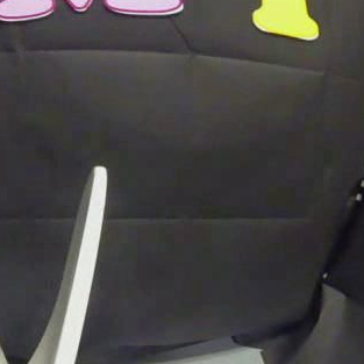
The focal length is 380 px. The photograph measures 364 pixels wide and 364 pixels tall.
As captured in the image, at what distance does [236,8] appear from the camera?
721 mm

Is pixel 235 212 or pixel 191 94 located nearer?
pixel 191 94

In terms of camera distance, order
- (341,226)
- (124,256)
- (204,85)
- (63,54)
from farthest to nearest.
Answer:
(341,226) → (124,256) → (204,85) → (63,54)

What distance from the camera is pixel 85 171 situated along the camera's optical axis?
77.7cm

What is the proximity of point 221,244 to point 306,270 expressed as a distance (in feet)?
1.148

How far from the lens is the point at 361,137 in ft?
3.102

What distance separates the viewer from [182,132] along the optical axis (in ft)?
2.620

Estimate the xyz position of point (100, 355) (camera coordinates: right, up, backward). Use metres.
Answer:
(-0.229, -0.623, -1.040)

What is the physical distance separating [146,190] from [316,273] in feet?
2.199

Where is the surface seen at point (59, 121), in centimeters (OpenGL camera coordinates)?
(-23.9, 14.4, -72.0)

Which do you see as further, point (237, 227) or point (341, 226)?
point (341, 226)

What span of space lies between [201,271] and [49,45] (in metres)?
0.724

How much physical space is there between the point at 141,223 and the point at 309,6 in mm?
739

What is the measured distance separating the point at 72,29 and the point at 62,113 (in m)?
0.200

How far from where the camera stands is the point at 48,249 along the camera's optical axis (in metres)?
0.833

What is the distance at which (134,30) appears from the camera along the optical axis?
0.688 meters

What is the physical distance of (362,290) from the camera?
104.3cm

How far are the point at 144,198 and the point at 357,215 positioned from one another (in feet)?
2.187

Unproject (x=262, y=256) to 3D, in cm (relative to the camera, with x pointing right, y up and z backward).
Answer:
(23.1, -22.6, -100.9)

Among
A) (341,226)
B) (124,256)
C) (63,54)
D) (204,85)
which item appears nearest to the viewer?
(63,54)

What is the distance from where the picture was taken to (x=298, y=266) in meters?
1.074

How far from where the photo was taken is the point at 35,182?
0.757m

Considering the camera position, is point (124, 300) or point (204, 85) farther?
point (124, 300)
